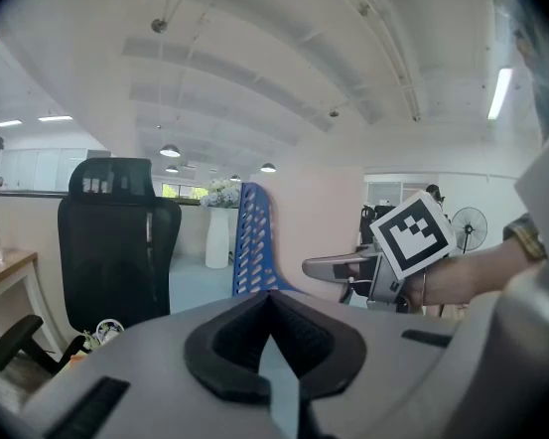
The distance from the camera to the holder at <250, 239> is 0.31 m.
The distance from the camera to the surface at <405, 190> is 3.34 m.
The distance from the camera to the surface at <149, 204> is 0.41 m.
The distance from the camera to the surface at <328, 272> is 0.20 m.
The distance from the camera to the surface at <135, 220> is 0.40 m.
